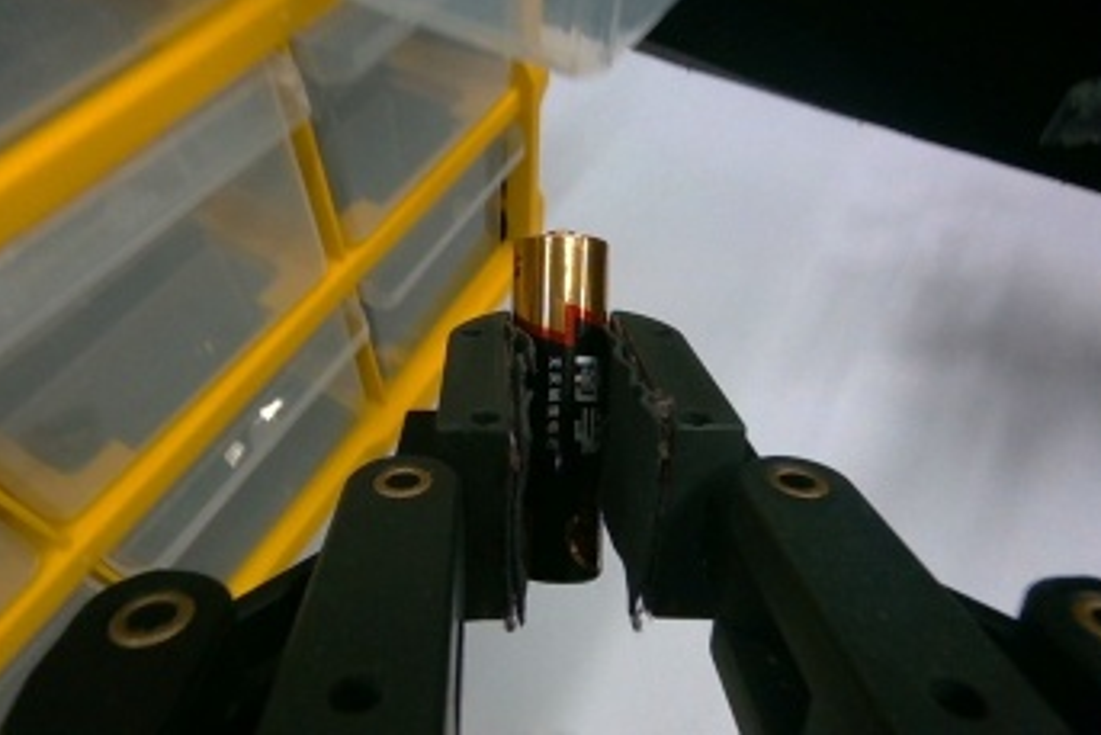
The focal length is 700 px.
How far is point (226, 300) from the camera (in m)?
0.207
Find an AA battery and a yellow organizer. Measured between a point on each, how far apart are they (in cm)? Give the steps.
AA battery: pixel (556, 258), depth ≈ 9.2 cm
Yellow organizer: pixel (104, 235), depth ≈ 15.0 cm
Difference in the image plane ≈ 9.4 cm
Depth difference = 15.0 - 9.2 = 5.8 cm
Straight-line distance = sqrt(difference in the image plane^2 + depth difference^2) = sqrt(9.4^2 + 5.8^2) = 11.0 cm
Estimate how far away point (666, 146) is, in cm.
46.5
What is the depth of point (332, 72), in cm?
19.0
